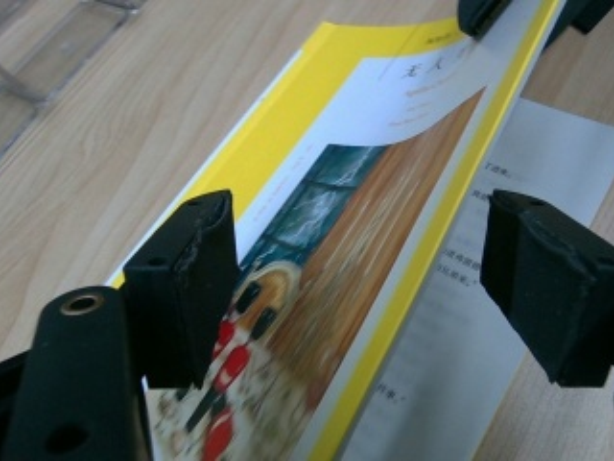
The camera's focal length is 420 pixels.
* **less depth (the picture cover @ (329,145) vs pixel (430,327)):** pixel (430,327)
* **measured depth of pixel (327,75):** 0.208m
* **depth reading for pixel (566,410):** 0.128m
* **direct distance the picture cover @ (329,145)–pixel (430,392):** 0.107m
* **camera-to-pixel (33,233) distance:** 0.212m
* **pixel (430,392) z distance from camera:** 0.140m
